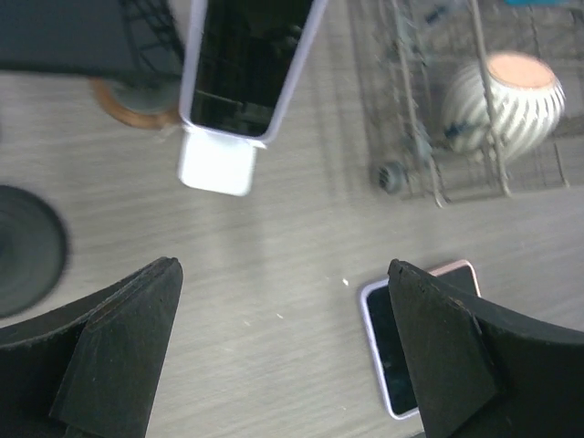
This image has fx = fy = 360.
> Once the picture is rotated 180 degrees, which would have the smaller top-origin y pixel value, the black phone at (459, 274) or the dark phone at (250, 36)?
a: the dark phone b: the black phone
b
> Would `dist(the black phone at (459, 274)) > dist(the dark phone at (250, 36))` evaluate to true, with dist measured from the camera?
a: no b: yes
b
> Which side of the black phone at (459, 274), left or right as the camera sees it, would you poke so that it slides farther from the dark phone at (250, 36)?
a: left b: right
a
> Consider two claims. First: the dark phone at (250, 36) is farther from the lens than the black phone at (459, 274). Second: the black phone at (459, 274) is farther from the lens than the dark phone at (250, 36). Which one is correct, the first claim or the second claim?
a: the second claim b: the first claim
a
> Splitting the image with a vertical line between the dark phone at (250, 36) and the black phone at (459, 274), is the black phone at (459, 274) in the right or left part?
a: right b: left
a
